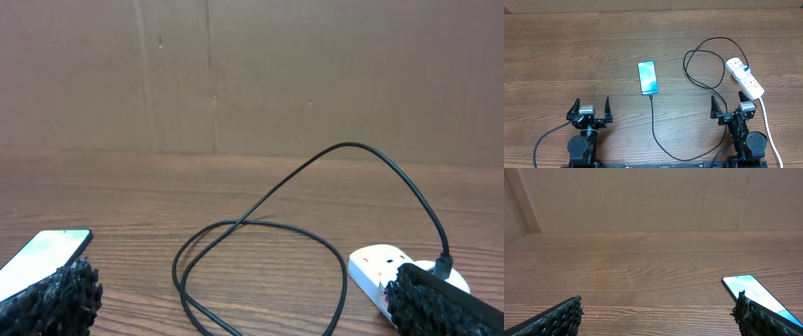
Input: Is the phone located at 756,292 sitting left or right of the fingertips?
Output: Right
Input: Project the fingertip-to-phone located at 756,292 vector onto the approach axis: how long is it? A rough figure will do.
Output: 17 centimeters
